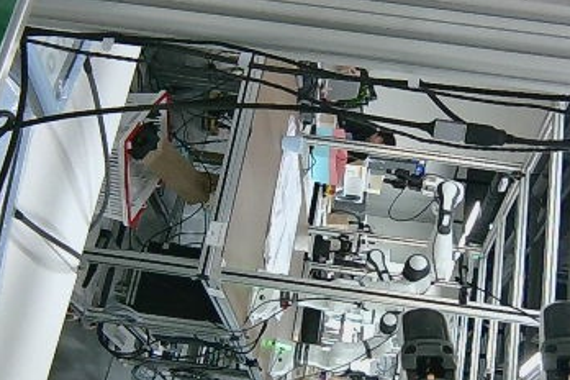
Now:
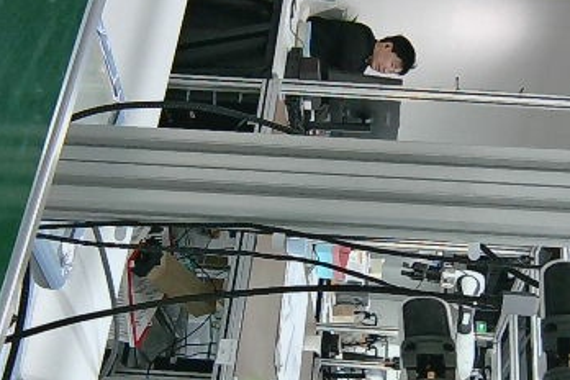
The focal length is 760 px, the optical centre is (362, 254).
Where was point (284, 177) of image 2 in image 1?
[249, 2]
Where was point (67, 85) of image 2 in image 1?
out of view
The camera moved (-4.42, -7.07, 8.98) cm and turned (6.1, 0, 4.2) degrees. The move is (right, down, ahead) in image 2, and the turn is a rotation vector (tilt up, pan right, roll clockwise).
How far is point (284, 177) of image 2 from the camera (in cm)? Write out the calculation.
Match in image 1: (249, 2)
Lens distortion: small
Without the rotation = (249, 2) rotated by (-6.1, 0, -4.2) degrees = (237, 98)
Disparity in y = 98 − 177 = -79 px
Pixels from centre = 98 − 254 = -156 px
Depth = (focal length × move down − pixels from centre × move ahead) ÷ disparity = (760 × (-7.07) − (-156) × 8.98) ÷ (-79) = (-5373.2 − (-1400.88)) ÷ (-79) = -3972.32 ÷ (-79) = 50.3 cm
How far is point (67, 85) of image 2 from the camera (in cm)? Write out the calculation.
Match in image 1: out of view, so can't triangulate
Estimated depth ≈ 35.8 cm
